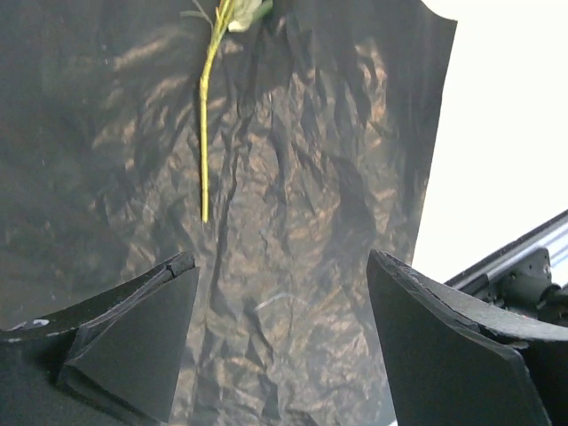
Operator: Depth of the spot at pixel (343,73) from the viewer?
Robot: 39.5 centimetres, roughly.
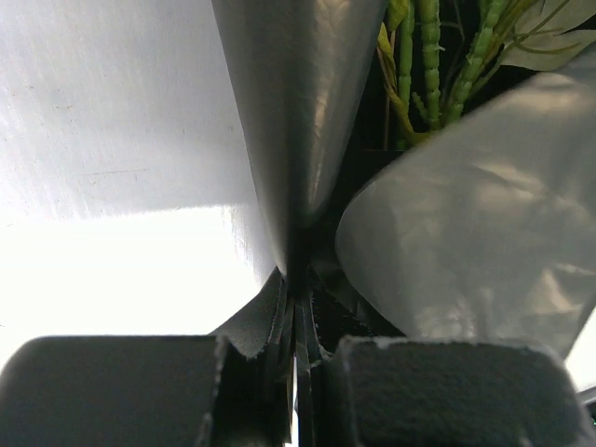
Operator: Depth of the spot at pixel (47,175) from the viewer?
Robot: 14.2 centimetres, roughly.
